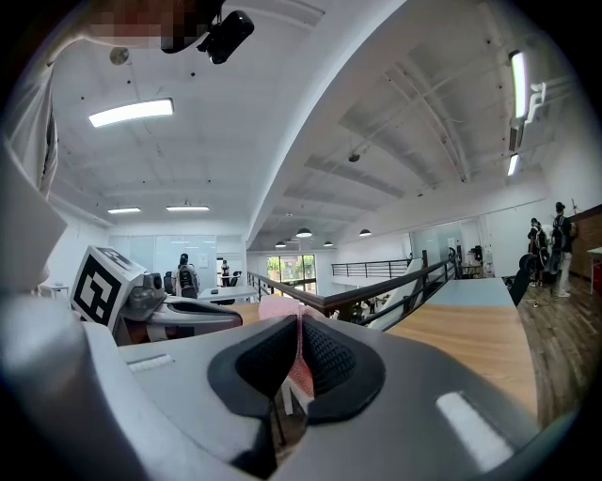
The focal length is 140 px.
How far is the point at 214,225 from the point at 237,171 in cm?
232.2

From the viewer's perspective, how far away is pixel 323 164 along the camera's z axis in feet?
11.705

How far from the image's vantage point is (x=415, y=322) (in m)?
0.747

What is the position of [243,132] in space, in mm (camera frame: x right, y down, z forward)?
(-1151, -2249, 2312)

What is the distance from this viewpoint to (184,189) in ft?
12.152

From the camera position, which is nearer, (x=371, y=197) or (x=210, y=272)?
(x=210, y=272)

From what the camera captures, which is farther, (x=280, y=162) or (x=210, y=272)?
(x=210, y=272)

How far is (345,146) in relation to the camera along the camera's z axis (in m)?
2.831

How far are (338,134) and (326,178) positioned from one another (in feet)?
5.682

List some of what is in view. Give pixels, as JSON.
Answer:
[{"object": "cloth", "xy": [283, 311]}]

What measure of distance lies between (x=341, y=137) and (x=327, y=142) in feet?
1.089

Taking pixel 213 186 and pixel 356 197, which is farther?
pixel 356 197

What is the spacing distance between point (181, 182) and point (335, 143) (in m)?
4.481

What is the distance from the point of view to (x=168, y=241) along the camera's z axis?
13.035 ft

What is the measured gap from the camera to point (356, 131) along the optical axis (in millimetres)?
2250

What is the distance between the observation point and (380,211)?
640.1 cm

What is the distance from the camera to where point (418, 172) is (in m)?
3.410

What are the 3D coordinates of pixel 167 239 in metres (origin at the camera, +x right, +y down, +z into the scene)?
(-4.709, -0.195, 3.971)
